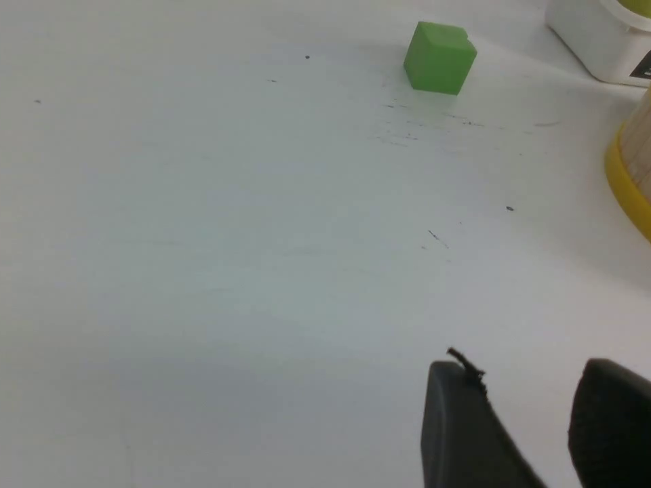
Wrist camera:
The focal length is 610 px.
### Depth of the spot at pixel (137, 437) from the viewer?
approx. 190 mm

### What depth would a depth sensor at the camera report for the spot at pixel (494, 177)?
approx. 360 mm

### Which object, the spot at pixel (510, 400) or the spot at pixel (563, 160), has more distance to the camera?
the spot at pixel (563, 160)

### what is distance of the spot at pixel (551, 367) to the camera
approx. 261 mm

### please estimate depth for the spot at pixel (322, 262)
approx. 270 mm

### What's the distance from my viewpoint to the spot at pixel (48, 346)?
approx. 204 mm

### Straight-line distance, the spot at pixel (510, 400) to the spot at pixel (322, 262)?
approx. 94 mm

